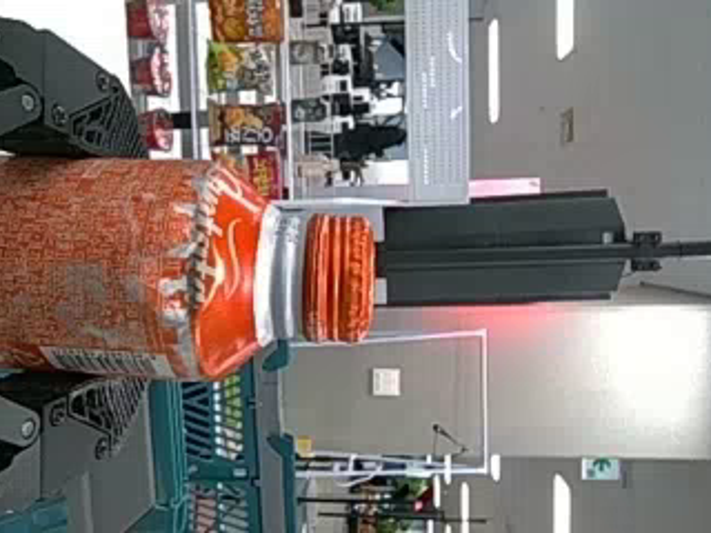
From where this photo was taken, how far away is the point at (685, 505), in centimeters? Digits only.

258.8

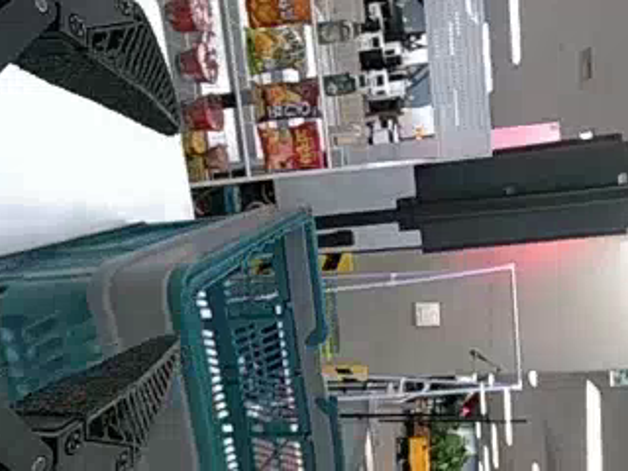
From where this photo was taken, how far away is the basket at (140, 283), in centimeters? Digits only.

25.1

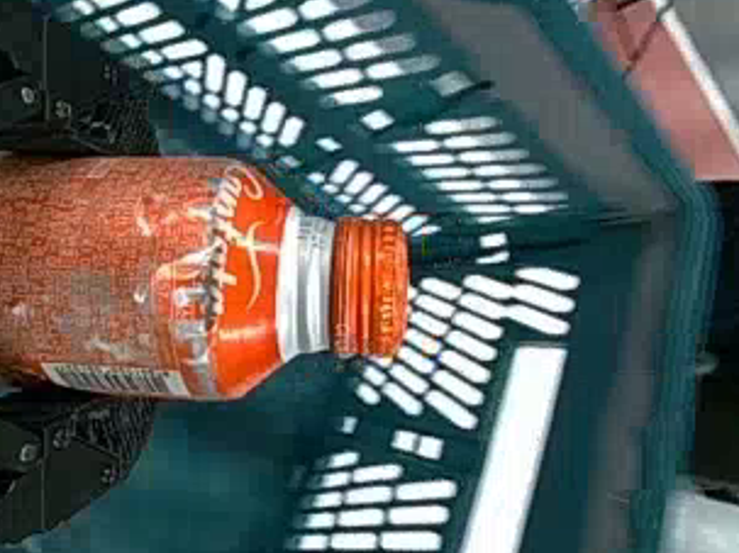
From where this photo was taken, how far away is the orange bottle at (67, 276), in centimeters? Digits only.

13.4

